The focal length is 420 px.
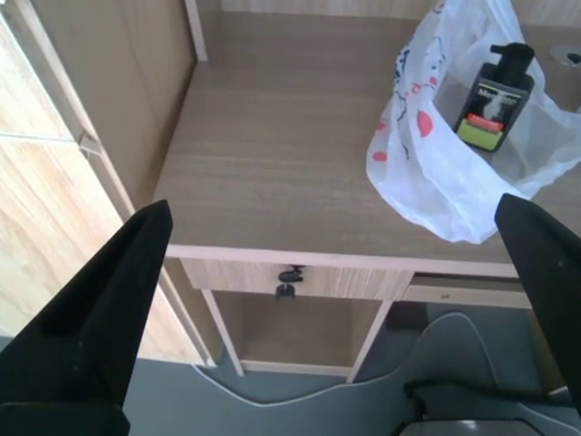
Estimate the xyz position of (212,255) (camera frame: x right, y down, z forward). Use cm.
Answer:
(-8.8, 4.3, 47.4)

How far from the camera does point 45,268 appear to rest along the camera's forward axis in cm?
63.9

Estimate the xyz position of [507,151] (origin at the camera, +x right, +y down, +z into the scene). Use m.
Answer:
(0.276, -0.085, 0.549)

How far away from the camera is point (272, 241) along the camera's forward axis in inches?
18.38

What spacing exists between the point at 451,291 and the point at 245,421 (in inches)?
26.69

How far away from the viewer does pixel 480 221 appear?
433 millimetres

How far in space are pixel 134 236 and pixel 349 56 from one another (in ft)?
2.063

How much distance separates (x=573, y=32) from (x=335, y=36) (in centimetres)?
39.9

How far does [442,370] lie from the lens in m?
1.075

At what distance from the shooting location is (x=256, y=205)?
496 millimetres

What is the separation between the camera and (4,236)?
1.870 ft

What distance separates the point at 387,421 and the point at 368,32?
0.851 meters

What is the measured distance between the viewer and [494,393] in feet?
3.424

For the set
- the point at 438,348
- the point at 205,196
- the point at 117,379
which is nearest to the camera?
the point at 117,379

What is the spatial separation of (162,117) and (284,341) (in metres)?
0.626

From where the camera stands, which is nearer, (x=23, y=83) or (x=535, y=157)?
(x=23, y=83)

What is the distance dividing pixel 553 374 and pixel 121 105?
3.706ft

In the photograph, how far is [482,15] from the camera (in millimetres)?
580

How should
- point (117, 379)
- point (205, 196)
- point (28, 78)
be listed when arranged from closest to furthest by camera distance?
point (117, 379), point (28, 78), point (205, 196)

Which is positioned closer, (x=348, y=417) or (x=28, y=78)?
(x=28, y=78)

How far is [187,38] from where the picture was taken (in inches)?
24.58

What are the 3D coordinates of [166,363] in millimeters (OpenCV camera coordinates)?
(-321, 375, 1081)
